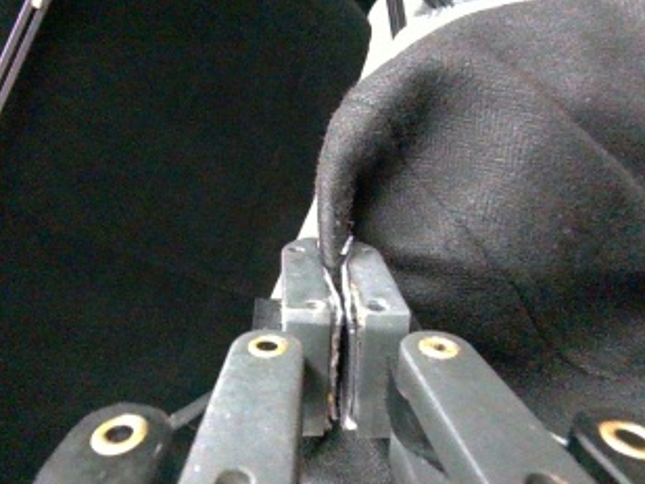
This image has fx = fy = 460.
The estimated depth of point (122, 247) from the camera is 45.4 inches.
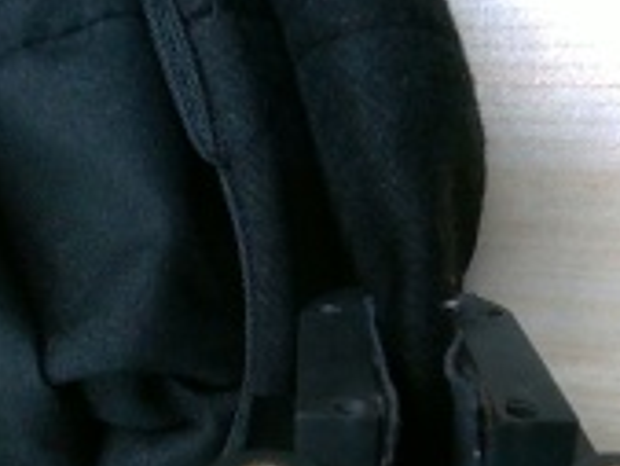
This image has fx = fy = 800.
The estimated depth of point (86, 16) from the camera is 4.8 inches.
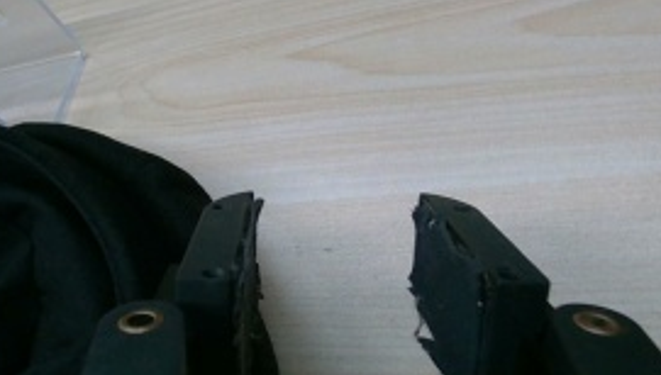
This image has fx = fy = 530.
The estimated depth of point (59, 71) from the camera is 10.4 inches.
